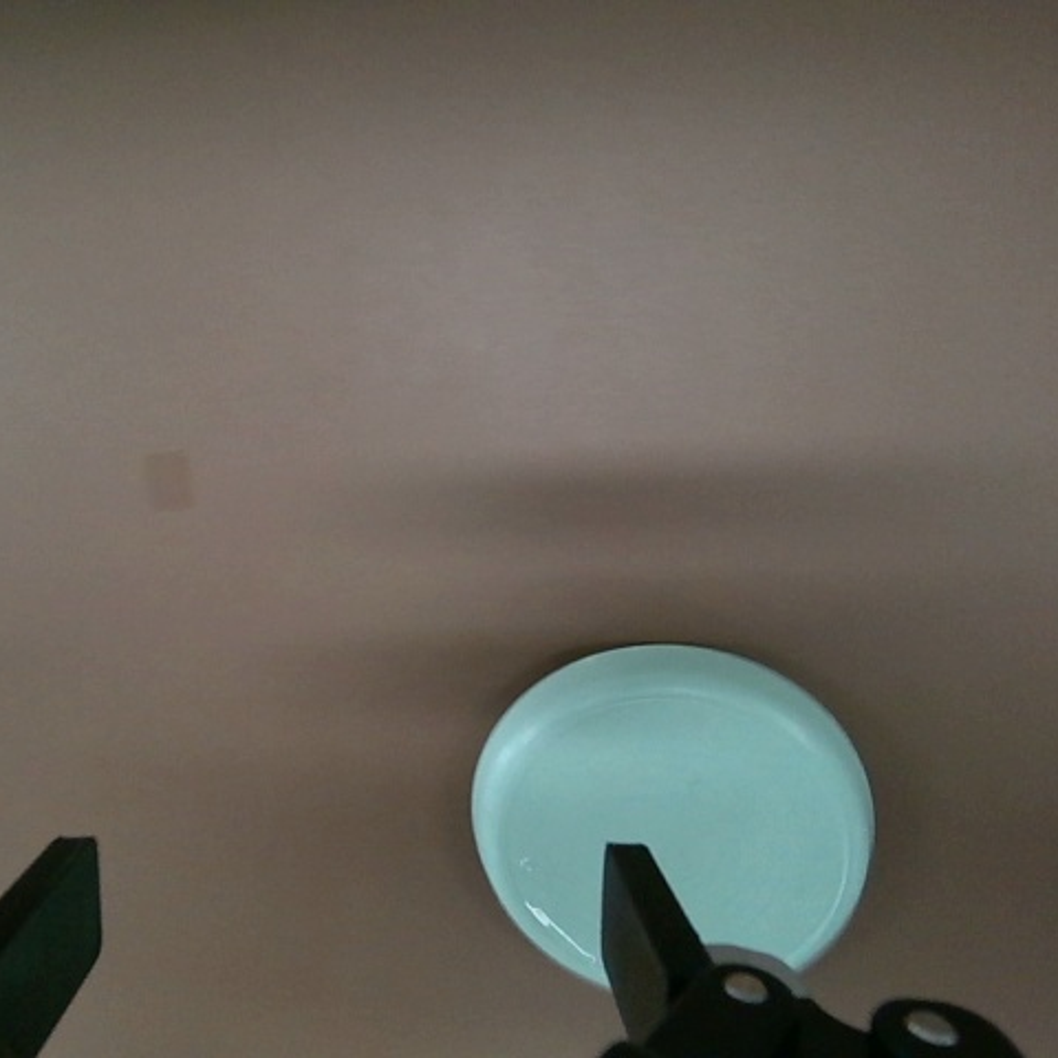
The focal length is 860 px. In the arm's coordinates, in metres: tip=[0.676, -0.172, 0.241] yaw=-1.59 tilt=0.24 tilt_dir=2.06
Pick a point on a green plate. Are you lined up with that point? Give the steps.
Green plate: pixel (677, 783)
Where the gripper would land: (498, 565)
Gap right in the image ≈ 0.083 m
Gap up in the image ≈ -0.089 m
Image right, in the arm's axes = (cos(yaw), sin(yaw)) = (cos(-1.59), sin(-1.59)) = (-0.019, -1.000)
Image up, in the arm's axes = (-sin(yaw), cos(yaw)) = (1.000, -0.019)
Move = gap right × image right + gap up × image up = 0.083 × (-0.019, -1.000) + (-0.089) × (1.000, -0.019) = (-0.091, -0.081) m
Goal = tip + move = (0.676, -0.172) + (-0.091, -0.081) = (0.585, -0.253) m
Length of the move = √((-0.091)² + (-0.081)²) = 0.122 m
Lined up (within 0.02 m)? 0.122 ≥ 0.02, so no
